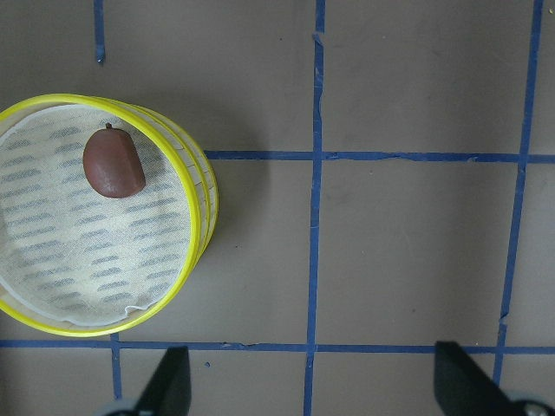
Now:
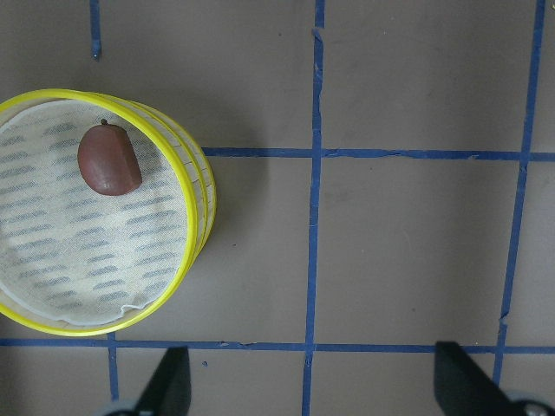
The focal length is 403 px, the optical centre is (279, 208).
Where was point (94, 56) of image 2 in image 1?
[99, 61]
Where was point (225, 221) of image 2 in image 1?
[227, 223]
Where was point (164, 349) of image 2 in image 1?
[164, 350]
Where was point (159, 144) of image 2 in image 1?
[162, 147]
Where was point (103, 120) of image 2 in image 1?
[108, 124]
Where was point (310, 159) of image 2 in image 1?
[310, 162]
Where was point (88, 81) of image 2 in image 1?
[92, 86]
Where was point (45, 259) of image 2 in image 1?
[50, 261]
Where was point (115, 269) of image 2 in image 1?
[119, 270]
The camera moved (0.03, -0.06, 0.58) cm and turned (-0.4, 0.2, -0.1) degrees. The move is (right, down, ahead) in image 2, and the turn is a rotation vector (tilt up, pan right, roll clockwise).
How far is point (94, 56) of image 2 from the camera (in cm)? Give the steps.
In image 1: (99, 61)
Lens distortion: small
With the camera's turn undone = (99, 61) rotated by (0.4, -0.2, 0.1) degrees = (97, 57)
Parallax in x = 97 - 94 = 3 px, too small to triangulate
Estimated depth ≈ 44.0 cm
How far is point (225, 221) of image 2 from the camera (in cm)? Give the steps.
In image 1: (227, 223)
Lens distortion: small
With the camera's turn undone = (227, 223) rotated by (0.4, -0.2, 0.1) degrees = (226, 220)
Parallax in x = 226 - 225 = 1 px, too small to triangulate
Estimated depth ≈ 47.2 cm
